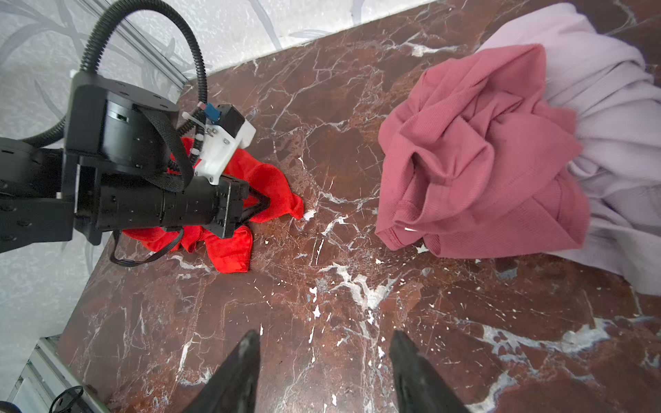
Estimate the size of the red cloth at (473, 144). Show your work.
Actual span ≈ 18.3 cm
Opposite edges: (464, 58), (486, 257)
Span in the image = √((486 - 464)² + (257 - 58)²) = 200 px
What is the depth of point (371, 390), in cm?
23.2
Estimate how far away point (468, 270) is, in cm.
23.3
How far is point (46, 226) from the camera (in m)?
0.174
